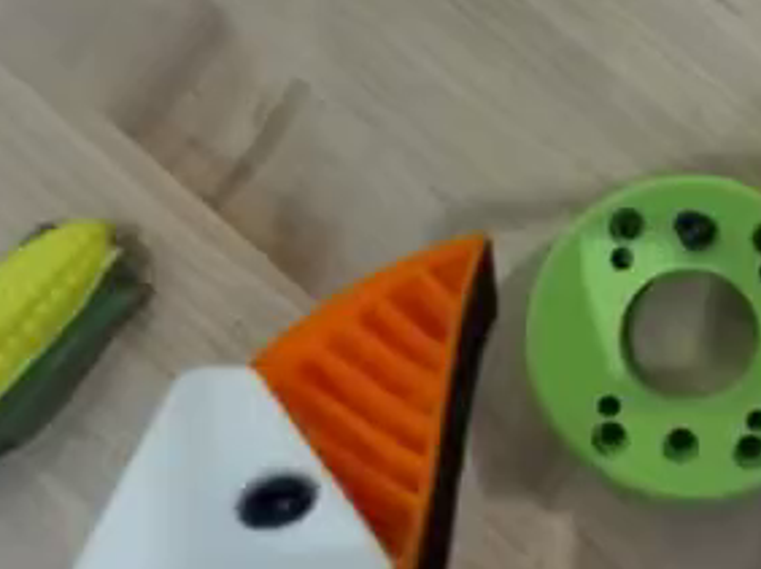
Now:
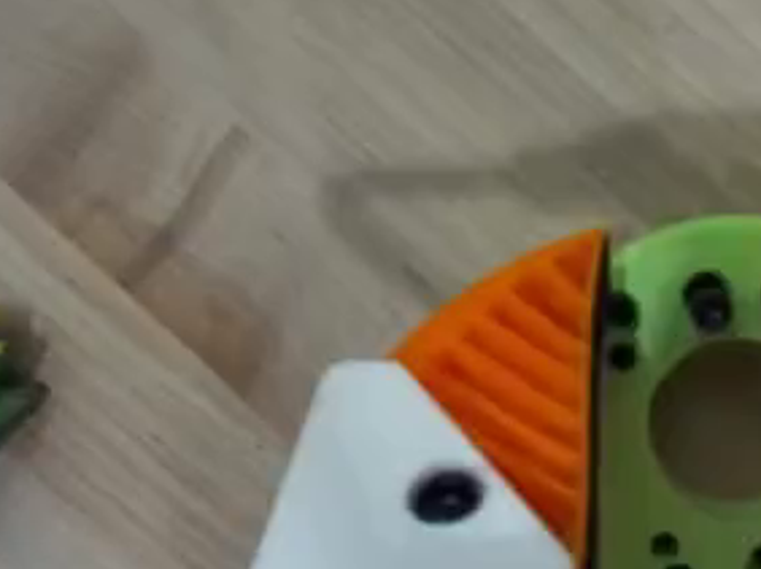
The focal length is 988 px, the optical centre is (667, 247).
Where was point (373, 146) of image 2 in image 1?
[404, 93]
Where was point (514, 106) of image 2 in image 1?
[513, 59]
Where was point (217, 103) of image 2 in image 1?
[281, 62]
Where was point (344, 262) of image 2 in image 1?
[383, 184]
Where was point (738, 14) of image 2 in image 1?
out of view
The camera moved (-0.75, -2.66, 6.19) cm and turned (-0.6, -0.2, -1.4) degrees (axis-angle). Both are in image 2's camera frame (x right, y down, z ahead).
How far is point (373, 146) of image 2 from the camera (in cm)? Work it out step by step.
Match in image 1: (404, 93)
Lens distortion: small
With the camera's turn undone = (404, 93) rotated by (0.6, 0.2, 1.4) degrees = (411, 76)
Disparity in y = 76 - 146 = -70 px
Pixels from centre = 76 - 247 = -171 px
Depth = (focal length * move down - pixels from centre * move ahead) / disparity = (988 * (-2.66) - (-171) * 6.19) / (-70) = (-2628.08 - (-1058.49)) / (-70) = -1569.59 / (-70) = 22.4 cm
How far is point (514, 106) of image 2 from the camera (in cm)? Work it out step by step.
Match in image 1: (513, 59)
Lens distortion: small
With the camera's turn undone = (513, 59) rotated by (0.6, 0.2, 1.4) degrees = (521, 45)
Disparity in y = 45 - 106 = -61 px
Pixels from centre = 45 - 247 = -202 px
Depth = (focal length * move down - pixels from centre * move ahead) / disparity = (988 * (-2.66) - (-202) * 6.19) / (-61) = (-2628.08 - (-1250.38)) / (-61) = -1377.7 / (-61) = 22.6 cm
